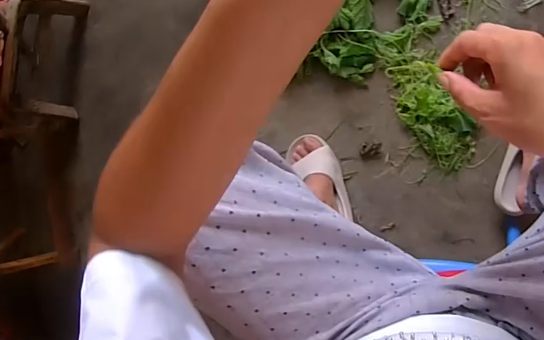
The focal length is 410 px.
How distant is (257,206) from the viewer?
16.73 inches

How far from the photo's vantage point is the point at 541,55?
0.212m

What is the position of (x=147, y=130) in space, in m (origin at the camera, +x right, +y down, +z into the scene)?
(-0.070, -0.020, 0.219)

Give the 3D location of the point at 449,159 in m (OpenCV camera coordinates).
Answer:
(0.341, -0.016, 0.739)

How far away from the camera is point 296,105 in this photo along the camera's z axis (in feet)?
2.792

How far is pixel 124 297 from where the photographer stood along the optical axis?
0.734ft

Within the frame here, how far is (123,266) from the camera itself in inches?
9.47

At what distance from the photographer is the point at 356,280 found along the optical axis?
46.4 centimetres

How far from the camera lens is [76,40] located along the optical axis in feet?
3.406

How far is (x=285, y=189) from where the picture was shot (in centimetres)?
48.0

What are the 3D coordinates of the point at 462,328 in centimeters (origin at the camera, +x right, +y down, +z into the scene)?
(19.4, 17.8, 38.5)

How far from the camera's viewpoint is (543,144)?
0.209m
